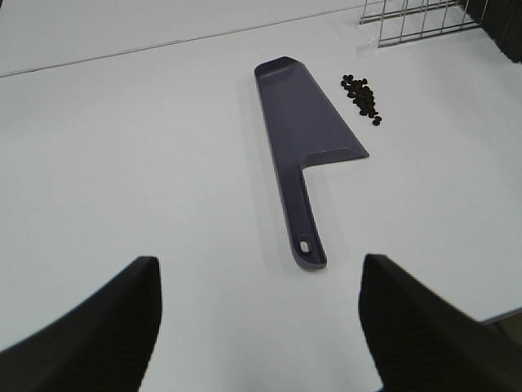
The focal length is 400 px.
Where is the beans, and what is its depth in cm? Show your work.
Location: (363, 95)
Opposite edges: (354, 104), (373, 93)
Apparent span = √((373 − 354)² + (104 − 93)²) = 22 px
Physical span ≈ 3.2 cm
Distance from the camera = focal length × physical span / apparent span = 400 × 3.2 / 22 = 58.2 cm
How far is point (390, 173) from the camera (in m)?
0.475
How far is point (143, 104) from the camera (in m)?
0.582
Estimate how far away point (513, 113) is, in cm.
52.8
